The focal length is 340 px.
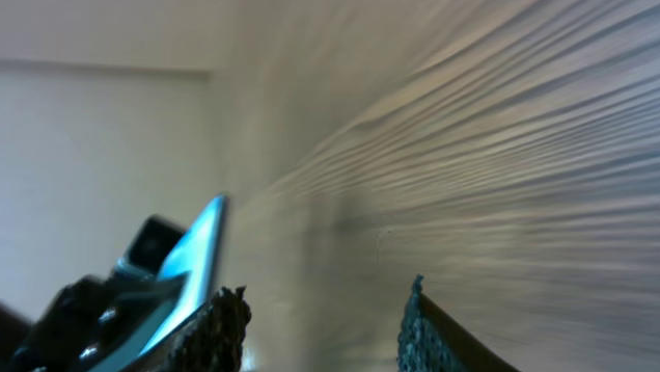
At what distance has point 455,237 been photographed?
0.177 m

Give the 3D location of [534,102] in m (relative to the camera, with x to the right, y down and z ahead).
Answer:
(0.081, -0.033, 0.132)

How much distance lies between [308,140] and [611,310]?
26.7cm

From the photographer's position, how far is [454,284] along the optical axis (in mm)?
181

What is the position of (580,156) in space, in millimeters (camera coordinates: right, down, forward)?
(90, -11, 120)

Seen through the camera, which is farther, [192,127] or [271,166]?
[192,127]

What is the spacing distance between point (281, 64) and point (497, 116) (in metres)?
0.292

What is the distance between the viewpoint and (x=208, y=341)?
6.7cm

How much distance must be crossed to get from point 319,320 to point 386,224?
184 millimetres

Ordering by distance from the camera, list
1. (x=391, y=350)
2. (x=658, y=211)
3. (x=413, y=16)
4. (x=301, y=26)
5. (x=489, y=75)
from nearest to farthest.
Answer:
(x=658, y=211) → (x=489, y=75) → (x=413, y=16) → (x=391, y=350) → (x=301, y=26)

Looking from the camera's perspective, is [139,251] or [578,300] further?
[139,251]

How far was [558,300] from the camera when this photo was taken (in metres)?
0.132

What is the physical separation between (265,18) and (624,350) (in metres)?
0.449

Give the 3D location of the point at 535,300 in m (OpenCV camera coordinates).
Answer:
(0.086, 0.048, 0.140)

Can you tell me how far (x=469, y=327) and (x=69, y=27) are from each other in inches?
31.97

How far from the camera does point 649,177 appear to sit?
0.104 m

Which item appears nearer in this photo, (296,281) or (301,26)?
(301,26)

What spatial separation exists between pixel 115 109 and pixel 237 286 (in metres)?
0.527

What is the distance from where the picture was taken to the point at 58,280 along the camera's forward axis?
70.4cm

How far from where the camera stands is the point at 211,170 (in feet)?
2.877

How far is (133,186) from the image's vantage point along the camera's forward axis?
2.614ft

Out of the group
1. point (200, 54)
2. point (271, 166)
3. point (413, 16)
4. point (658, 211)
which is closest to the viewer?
point (658, 211)

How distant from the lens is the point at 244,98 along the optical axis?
0.567 meters
